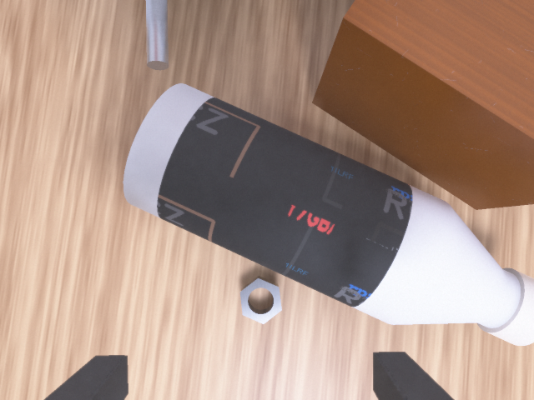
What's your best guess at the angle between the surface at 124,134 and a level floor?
About 0 deg.
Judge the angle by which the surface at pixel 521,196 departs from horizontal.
About 90 deg.
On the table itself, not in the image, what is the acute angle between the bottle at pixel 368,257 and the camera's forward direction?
About 69 deg.
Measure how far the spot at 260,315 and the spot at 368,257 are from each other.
About 7 cm.
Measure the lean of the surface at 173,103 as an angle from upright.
About 60 deg.
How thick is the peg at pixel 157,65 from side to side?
About 1 cm.
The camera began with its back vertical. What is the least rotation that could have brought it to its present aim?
About 85 deg.
